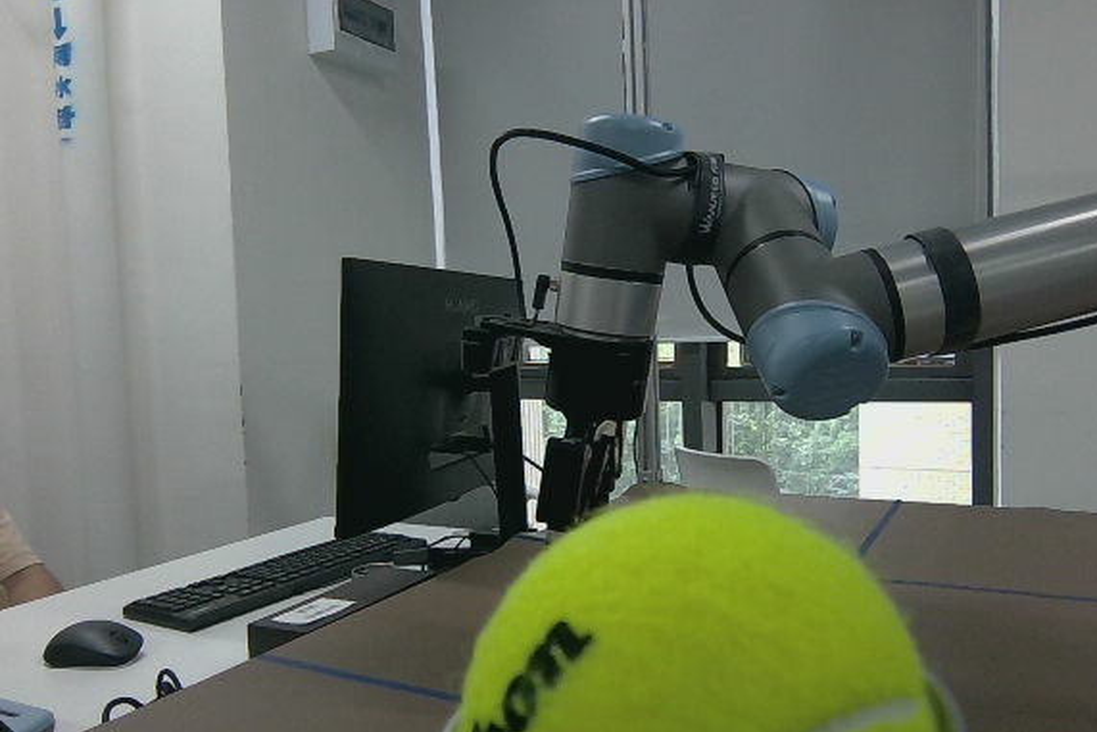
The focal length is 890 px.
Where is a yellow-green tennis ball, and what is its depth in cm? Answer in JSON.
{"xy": [698, 669], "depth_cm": 14.7}
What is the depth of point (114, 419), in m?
2.301
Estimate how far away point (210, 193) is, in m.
2.198
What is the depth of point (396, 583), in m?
1.054
